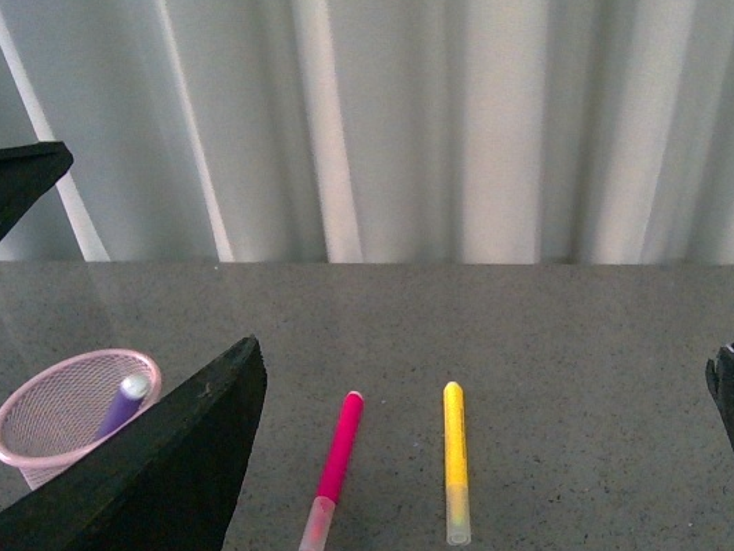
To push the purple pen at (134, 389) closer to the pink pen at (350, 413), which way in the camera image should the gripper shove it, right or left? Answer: right
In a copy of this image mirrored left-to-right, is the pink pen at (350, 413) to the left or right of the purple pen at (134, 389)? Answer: left
